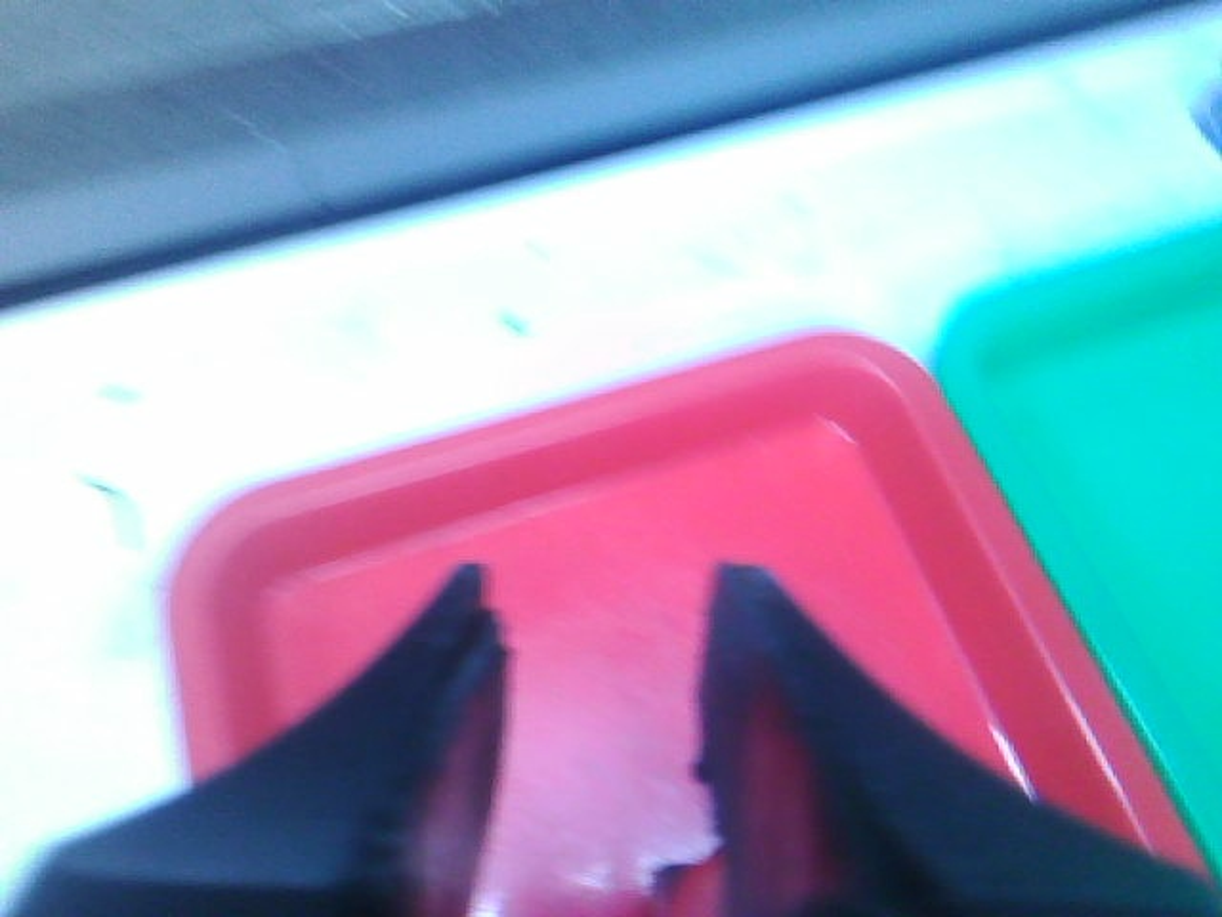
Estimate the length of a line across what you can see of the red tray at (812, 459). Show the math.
Actual size ≈ 14.6 cm
Edges: (655, 381), (695, 855)
Apparent size = sqrt((695 - 655)^2 + (855 - 381)^2) = 476 px
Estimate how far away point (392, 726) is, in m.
0.080
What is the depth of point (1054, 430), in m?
0.344
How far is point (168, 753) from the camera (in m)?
0.288
